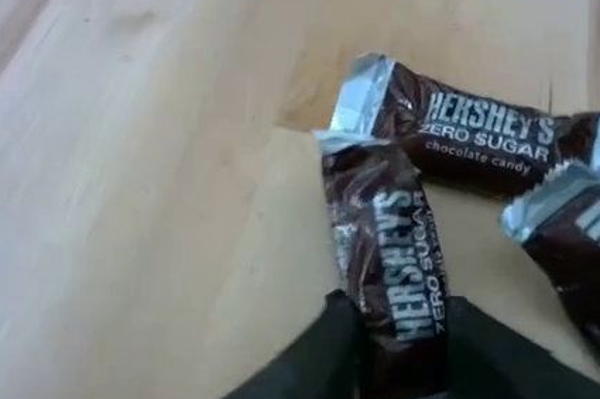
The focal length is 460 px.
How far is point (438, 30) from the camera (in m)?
0.138
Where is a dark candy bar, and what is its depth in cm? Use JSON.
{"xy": [484, 144], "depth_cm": 11.1}
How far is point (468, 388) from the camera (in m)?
0.086
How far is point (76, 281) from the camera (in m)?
0.110
